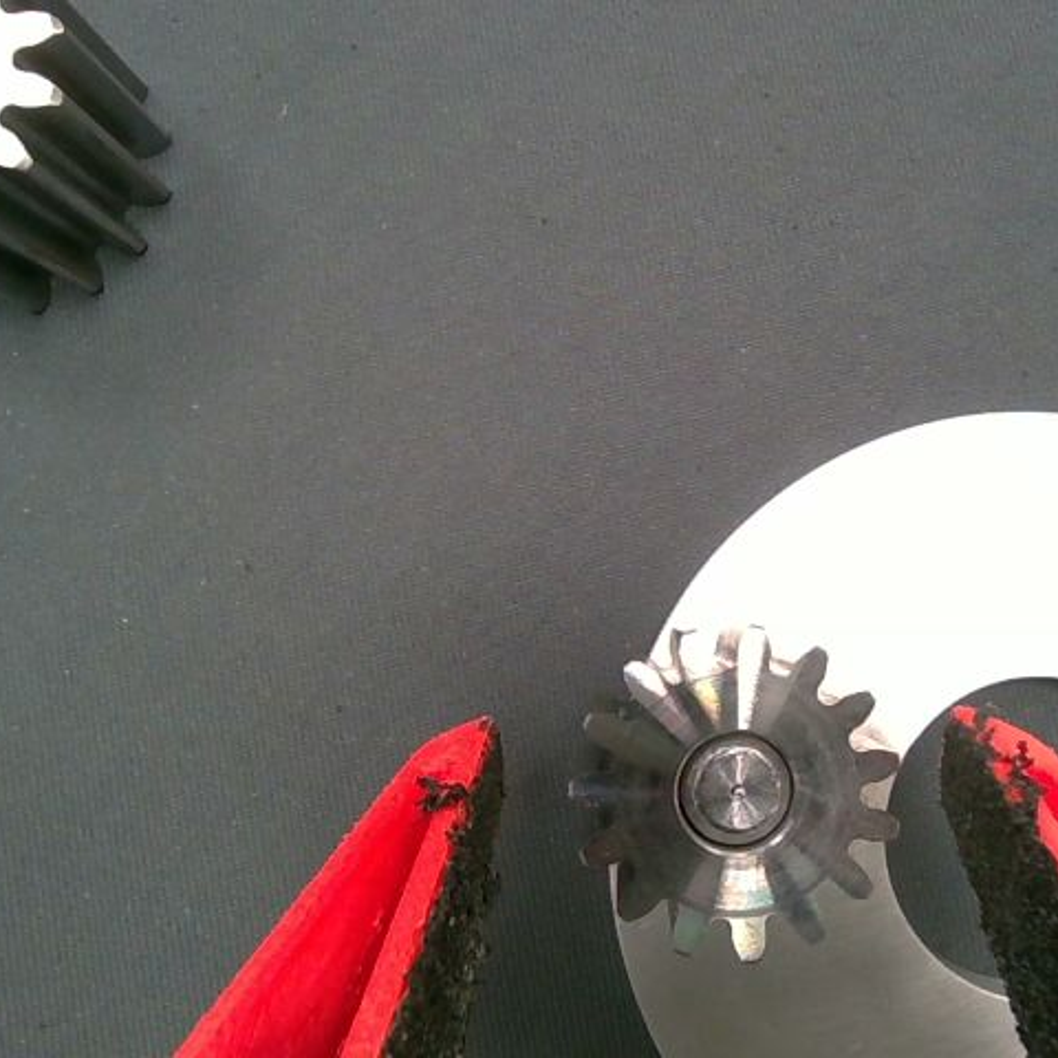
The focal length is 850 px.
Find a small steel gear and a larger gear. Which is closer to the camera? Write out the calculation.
Small steel gear: pixel (726, 792), depth ≈ 10.0 cm
Larger gear: pixel (47, 133), depth ≈ 12.6 cm
Comparison: 10.0 < 12.6
Closer: small steel gear
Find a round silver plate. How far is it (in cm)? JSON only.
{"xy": [957, 556], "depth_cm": 14.1}
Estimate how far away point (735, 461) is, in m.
0.150
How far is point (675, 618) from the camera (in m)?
0.138
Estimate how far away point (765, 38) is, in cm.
15.7
